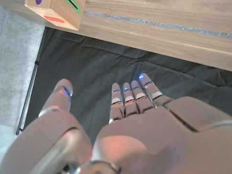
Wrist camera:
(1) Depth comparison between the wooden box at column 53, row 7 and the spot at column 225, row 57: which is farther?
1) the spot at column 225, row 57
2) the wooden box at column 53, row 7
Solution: 1)
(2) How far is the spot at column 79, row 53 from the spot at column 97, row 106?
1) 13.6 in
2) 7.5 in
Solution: 1)
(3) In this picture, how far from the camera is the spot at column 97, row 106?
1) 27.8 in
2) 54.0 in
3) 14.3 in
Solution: 1)
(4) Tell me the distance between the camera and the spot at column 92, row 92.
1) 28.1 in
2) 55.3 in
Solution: 1)
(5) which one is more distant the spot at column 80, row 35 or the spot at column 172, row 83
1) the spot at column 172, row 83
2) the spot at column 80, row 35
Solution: 2)
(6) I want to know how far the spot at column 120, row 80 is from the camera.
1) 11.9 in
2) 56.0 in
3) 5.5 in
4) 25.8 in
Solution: 4)
